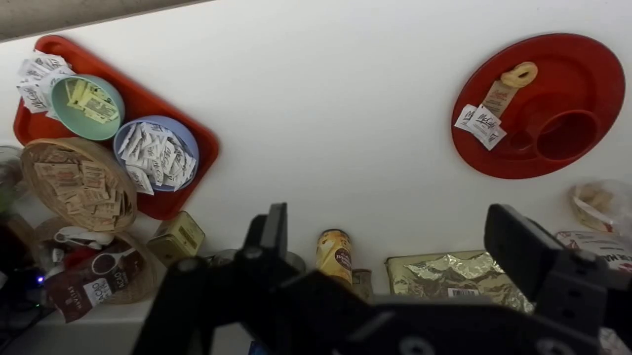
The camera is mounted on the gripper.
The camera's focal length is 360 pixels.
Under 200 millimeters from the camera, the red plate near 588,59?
no
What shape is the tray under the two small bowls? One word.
Rectangular
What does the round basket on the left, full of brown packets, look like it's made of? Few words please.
woven wicker or similar
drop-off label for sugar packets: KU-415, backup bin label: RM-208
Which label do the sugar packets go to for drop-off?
The sugar packets go to KU-415.
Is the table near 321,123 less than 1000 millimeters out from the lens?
yes
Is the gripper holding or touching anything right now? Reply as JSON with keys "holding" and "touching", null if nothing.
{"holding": null, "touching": null}
